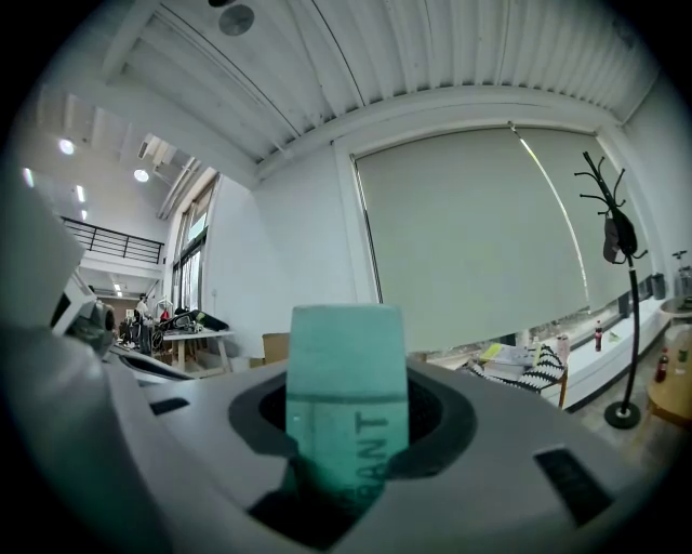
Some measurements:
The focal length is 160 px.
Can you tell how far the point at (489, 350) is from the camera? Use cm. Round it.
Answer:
65
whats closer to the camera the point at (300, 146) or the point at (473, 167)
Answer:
point at (473, 167)
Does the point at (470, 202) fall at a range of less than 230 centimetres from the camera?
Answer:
yep
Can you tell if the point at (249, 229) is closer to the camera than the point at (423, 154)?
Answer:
nope
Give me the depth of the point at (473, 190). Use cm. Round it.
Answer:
102
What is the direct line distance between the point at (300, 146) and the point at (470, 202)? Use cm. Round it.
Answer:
166
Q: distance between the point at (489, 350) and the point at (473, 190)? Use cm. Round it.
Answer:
115
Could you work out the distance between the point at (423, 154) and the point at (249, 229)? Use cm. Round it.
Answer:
193
